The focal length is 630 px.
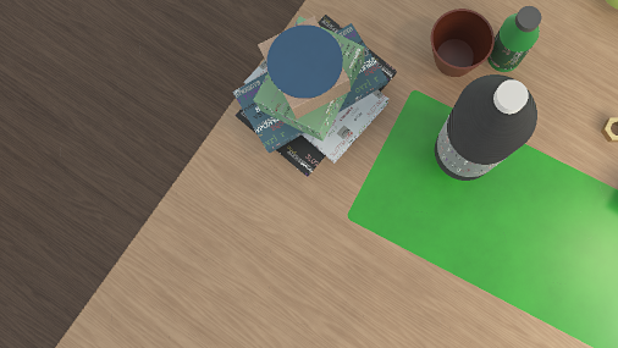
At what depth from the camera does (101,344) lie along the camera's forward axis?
0.904 metres

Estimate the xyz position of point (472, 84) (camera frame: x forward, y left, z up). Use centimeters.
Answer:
(66.0, -17.5, 9.6)

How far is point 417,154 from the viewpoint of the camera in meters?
0.895

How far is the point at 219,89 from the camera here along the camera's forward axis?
5.812 ft

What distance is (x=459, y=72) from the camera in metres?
0.857

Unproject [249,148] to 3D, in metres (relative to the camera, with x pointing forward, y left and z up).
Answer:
(0.921, 0.085, 0.038)

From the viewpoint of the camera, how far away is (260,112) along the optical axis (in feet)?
2.853

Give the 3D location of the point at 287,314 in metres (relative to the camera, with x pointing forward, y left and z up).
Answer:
(0.884, 0.028, -0.193)

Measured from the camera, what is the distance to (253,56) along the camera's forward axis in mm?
1775

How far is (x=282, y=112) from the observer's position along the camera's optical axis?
2.631 ft

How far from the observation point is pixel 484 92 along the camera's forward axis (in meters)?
0.626

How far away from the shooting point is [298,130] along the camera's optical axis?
2.825 feet
